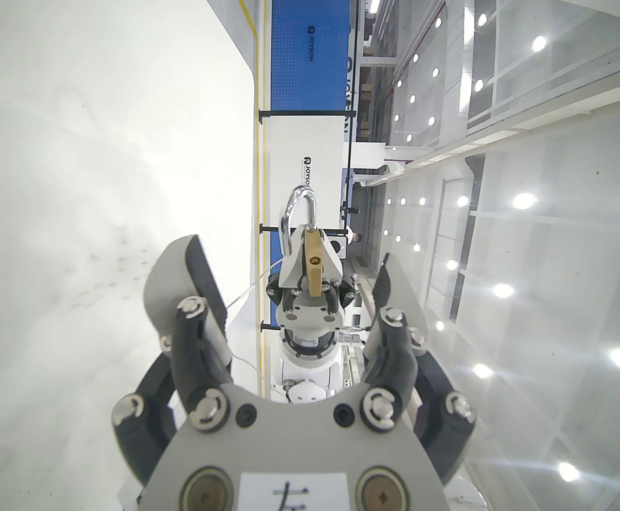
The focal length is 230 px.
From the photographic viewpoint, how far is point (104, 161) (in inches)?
7.48

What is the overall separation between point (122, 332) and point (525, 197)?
32.801ft

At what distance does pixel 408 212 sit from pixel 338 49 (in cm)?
1023.4

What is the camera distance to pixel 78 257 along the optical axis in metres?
0.17

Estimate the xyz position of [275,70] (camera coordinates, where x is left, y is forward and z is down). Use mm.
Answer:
(302, 2628, -2174)

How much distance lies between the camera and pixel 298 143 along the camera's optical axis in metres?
2.86

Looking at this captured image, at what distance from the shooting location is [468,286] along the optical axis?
29.097 ft

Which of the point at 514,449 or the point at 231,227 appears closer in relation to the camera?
the point at 231,227

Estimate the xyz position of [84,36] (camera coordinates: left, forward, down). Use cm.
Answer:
(16.5, 15.3, -16.8)

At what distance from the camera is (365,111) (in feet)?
38.21

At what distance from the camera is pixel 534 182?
651.3 cm

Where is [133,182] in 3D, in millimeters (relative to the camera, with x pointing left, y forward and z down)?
(167, 224, -73)

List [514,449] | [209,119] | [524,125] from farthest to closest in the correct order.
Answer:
1. [514,449]
2. [524,125]
3. [209,119]

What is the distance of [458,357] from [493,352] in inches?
63.36

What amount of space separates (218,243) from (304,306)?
266 millimetres

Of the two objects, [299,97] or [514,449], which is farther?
[514,449]

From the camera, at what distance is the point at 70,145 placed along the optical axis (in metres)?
0.16

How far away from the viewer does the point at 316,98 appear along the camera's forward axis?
8.769 ft

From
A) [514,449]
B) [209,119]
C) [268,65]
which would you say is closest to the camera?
[209,119]

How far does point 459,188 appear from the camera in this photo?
367.25 inches

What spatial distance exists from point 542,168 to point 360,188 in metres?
7.17

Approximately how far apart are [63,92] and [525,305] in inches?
380.91

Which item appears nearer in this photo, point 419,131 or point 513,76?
point 513,76
